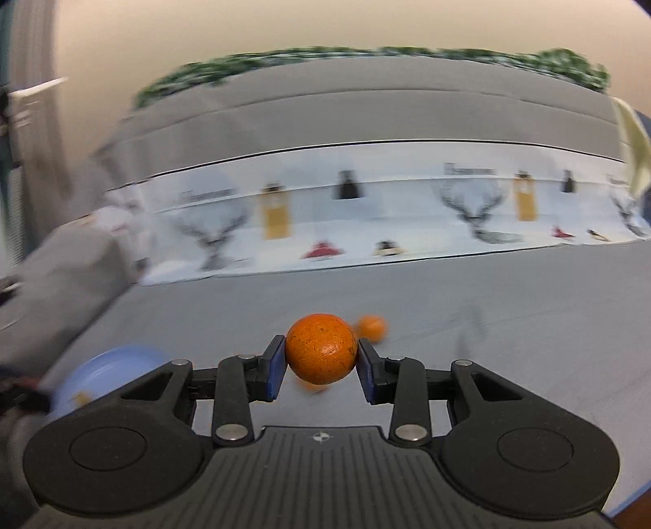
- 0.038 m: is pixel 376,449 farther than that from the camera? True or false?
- True
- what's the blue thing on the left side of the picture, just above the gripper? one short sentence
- It's a round blue plate or shallow dish.
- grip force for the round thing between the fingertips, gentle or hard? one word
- Gentle
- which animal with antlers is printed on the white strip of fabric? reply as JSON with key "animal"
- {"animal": "deer"}
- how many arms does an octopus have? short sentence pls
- An octopus has eight arms.
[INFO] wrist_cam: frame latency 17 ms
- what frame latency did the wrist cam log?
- 17 ms
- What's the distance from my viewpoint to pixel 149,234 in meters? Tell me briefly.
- About 0.659 m from the camera.
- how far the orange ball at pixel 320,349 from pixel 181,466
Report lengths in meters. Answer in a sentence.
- The distance is about 0.082 m.
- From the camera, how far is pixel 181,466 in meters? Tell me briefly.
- 0.044 m, roughly.
